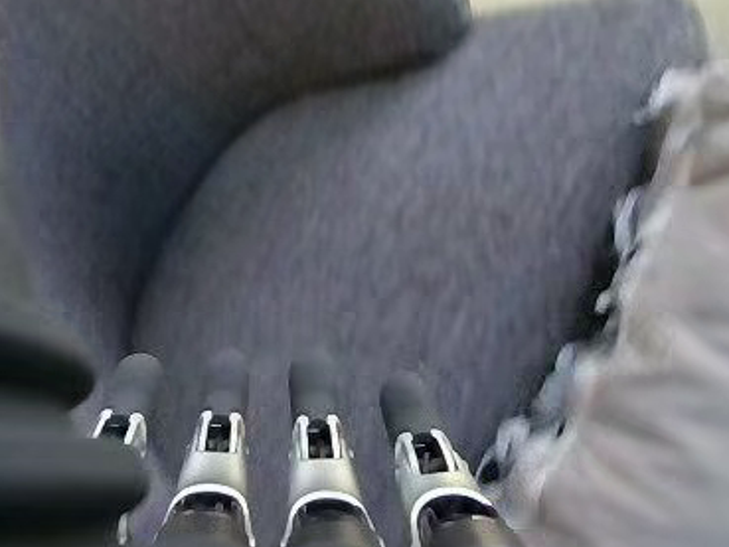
**Question:** Can you tell how far the spot at (678, 393) is from the camera in mm? Leave out the unit.
**Answer:** 387

**Question:** Can you tell how far the spot at (546, 245) is from the camera in mm? Leave out the unit.
**Answer:** 444

**Question:** Can you tell how far the spot at (674, 301) is from the camera in mm? Leave out the unit.
**Answer:** 405

**Question:** Can you tell how far the spot at (60, 202) is from the camera in mm? Leave out the unit.
**Answer:** 736

**Question:** Can you tell how far the spot at (465, 311) is from the camera in mm? Leave out the unit.
**Answer:** 441

**Question:** Can you tell how far the spot at (271, 455) is from the camera in mm? Leave out the unit.
**Answer:** 467

